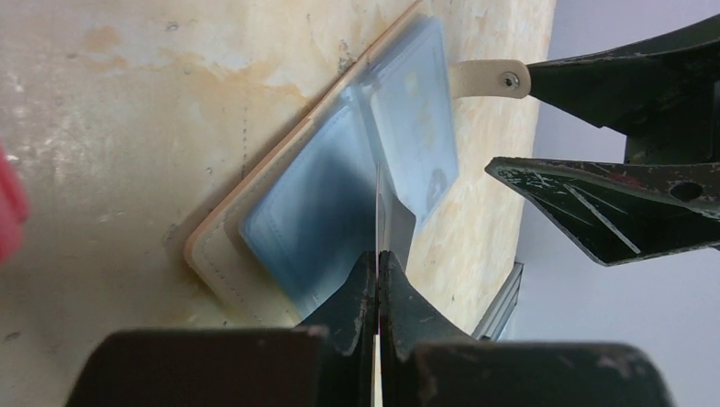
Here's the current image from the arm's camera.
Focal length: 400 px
Input: what is distance of the surface at (169, 180) to the camera
Answer in inches. No need to be exact. Digits only.
Output: 4
Input: Depth to the surface at (596, 335), please. Answer in inches. No need to be exact. Digits only.
Output: 24
Input: What's the 3D distance the surface at (169, 180) to the surface at (481, 331)? Answer in inches. No need to be exact. Digits only.
Output: 18
Input: Depth estimate for the surface at (511, 324), please. Answer in inches. No need to be exact. Digits only.
Output: 25
Input: From where the camera stands, is the surface at (238, 114) or the surface at (481, 331) closer?
Output: surface at (238, 114)
